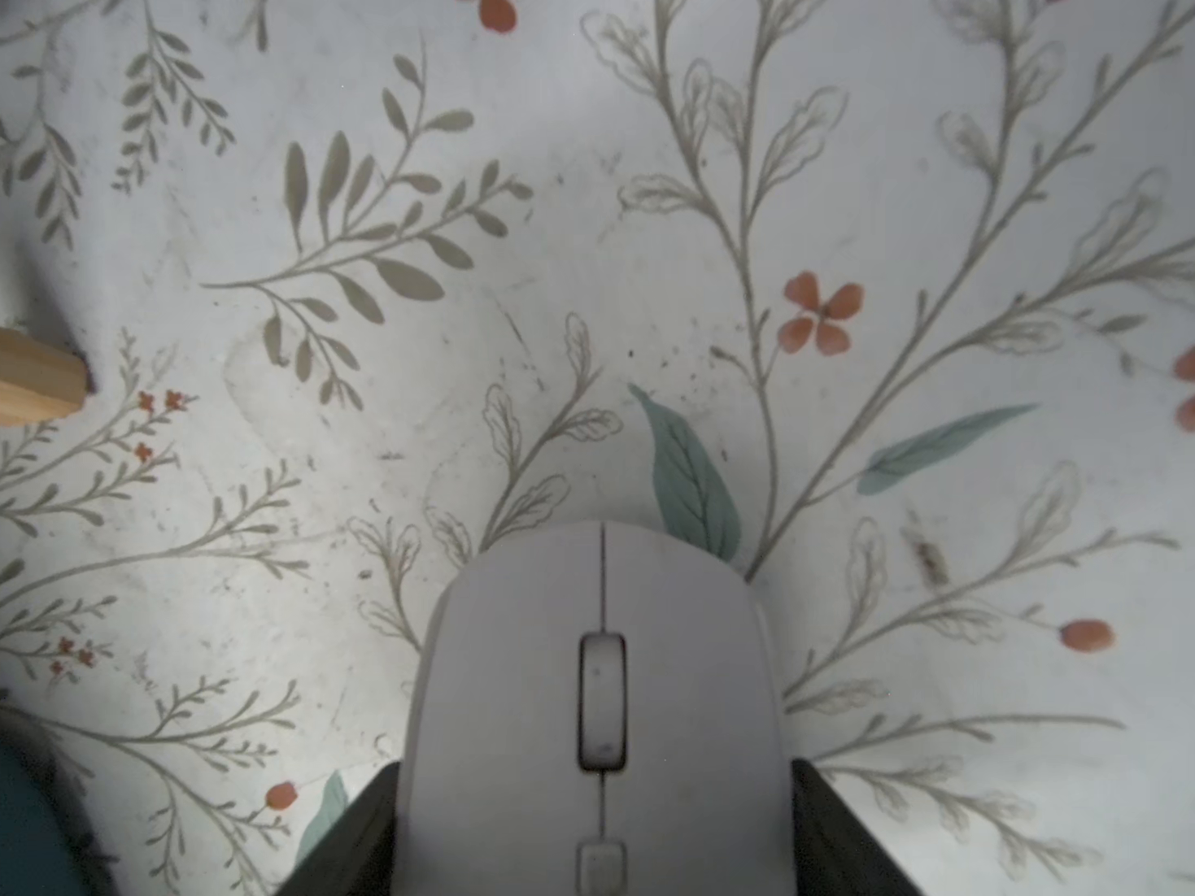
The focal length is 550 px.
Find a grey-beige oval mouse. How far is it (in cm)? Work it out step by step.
Location: (595, 841)
Endpoints: (406, 748), (782, 748)
Size in pixels = 782 - 406 = 376 px
True size ≈ 5.4 cm
Distance from the camera = focal length · true size / size in pixels = 550 · 5.4 / 376 = 7.9 cm
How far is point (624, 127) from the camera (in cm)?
9.6
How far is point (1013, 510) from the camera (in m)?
0.094
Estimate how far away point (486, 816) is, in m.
0.072
